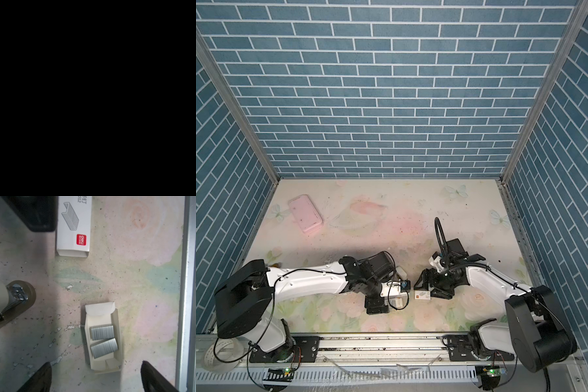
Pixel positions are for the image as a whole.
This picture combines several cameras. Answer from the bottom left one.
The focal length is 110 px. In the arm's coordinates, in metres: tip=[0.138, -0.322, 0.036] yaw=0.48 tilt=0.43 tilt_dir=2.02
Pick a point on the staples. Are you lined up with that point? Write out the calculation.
Staples: pixel (102, 332)
Spot straight below the gripper: (94, 355)
Offset right in the picture: about 0.008 m
Offset up in the picture: about 0.020 m
Picture right, in the arm's axes = (cos(yaw), sin(yaw)) = (cos(0.48), sin(0.48)) = (0.887, 0.462)
Picture up, in the arm's axes = (-sin(yaw), cos(yaw)) = (-0.462, 0.887)
Move = offset right * picture right + offset up * picture up = 0.008 * (0.887, 0.462) + 0.020 * (-0.462, 0.887) = (-0.002, 0.021) m
Target = tip + move = (0.138, -0.322) + (-0.002, 0.021) = (0.136, -0.301) m
Distance to move = sqrt((-0.002)^2 + 0.021^2) = 0.021 m
Lined up (within 0.02 m)? 0.021 >= 0.02, so no
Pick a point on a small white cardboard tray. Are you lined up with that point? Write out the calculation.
Small white cardboard tray: pixel (100, 320)
Spot straight below the gripper: (94, 355)
Offset right in the picture: about 0.006 m
Offset up in the picture: about 0.032 m
Picture right, in the arm's axes = (cos(yaw), sin(yaw)) = (cos(0.48), sin(0.48)) = (0.887, 0.462)
Picture up, in the arm's axes = (-sin(yaw), cos(yaw)) = (-0.462, 0.887)
Move = offset right * picture right + offset up * picture up = 0.006 * (0.887, 0.462) + 0.032 * (-0.462, 0.887) = (-0.009, 0.031) m
Target = tip + move = (0.138, -0.322) + (-0.009, 0.031) = (0.129, -0.291) m
Distance to move = sqrt((-0.009)^2 + 0.031^2) = 0.032 m
Lined up (within 0.02 m)? 0.032 >= 0.02, so no
